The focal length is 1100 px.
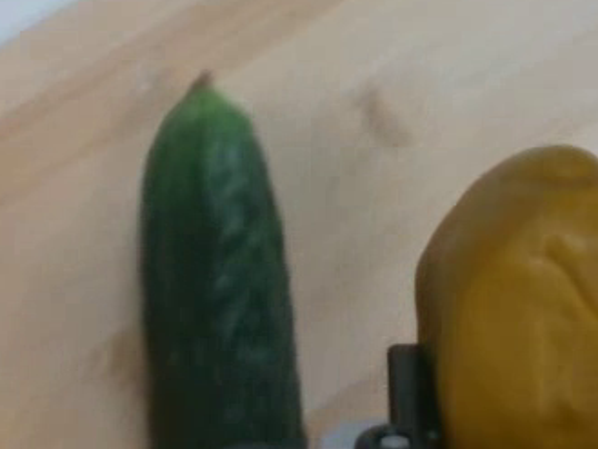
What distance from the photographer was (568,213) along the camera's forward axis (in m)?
0.153

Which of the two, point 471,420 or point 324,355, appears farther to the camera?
point 324,355

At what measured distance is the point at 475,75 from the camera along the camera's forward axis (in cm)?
31.0

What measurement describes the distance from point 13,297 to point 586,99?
16.6cm

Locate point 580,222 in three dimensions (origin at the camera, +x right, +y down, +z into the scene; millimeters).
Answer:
(39, 0, 151)

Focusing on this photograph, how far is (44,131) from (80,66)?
0.021 metres

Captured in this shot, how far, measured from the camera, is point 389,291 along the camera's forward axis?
295 mm

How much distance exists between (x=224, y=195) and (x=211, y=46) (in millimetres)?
67

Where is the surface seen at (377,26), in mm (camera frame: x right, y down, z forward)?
(22, -57, 315)

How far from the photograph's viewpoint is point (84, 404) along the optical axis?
29.2cm

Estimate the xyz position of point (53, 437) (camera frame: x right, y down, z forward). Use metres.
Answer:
(-0.063, 0.055, 0.290)

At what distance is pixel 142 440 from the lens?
288 millimetres

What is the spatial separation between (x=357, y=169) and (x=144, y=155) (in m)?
0.059

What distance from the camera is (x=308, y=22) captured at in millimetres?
316

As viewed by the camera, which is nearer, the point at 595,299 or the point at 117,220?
the point at 595,299

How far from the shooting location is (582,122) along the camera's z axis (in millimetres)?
305

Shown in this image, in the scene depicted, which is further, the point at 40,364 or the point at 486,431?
the point at 40,364

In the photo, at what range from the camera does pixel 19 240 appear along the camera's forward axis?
30.4 centimetres

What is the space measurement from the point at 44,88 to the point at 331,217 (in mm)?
89

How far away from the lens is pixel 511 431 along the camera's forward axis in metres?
0.141
